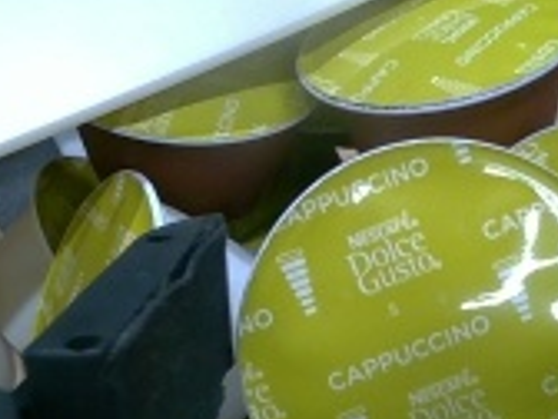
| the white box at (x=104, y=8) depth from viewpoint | 142 mm |
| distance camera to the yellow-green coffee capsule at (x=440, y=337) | 89 mm |
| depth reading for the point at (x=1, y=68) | 131 mm |
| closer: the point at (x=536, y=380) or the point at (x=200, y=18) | the point at (x=536, y=380) |
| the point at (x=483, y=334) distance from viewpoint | 88 mm |
